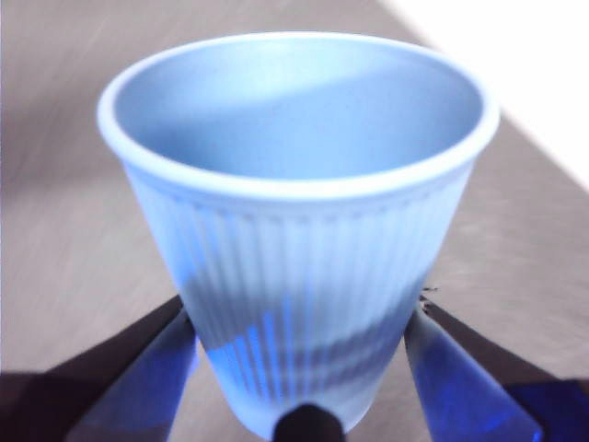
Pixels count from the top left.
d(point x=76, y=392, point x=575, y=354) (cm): 59.1
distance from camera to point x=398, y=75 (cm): 10.0
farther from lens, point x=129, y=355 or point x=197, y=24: point x=197, y=24
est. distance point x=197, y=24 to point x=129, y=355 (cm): 52.1
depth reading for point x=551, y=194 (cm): 64.7
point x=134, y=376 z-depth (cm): 8.4
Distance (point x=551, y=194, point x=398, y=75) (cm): 65.7
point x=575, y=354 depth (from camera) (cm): 50.7
